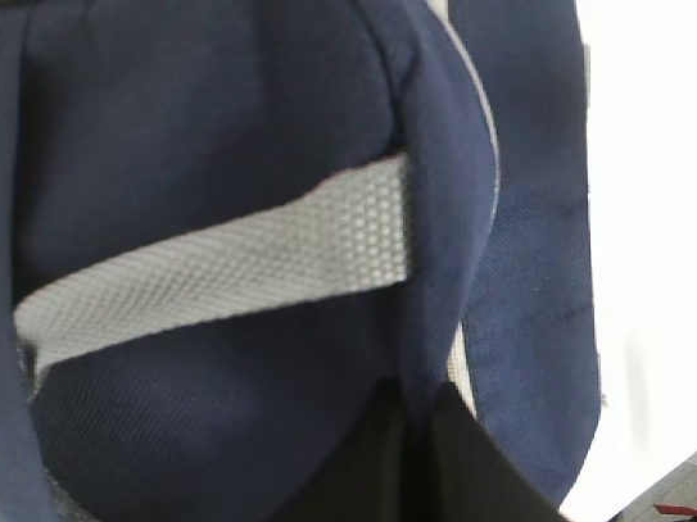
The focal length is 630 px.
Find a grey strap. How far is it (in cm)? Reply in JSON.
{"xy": [226, 275], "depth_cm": 10.9}
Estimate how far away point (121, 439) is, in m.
0.131
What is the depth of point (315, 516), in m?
0.072
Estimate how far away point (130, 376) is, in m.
0.128
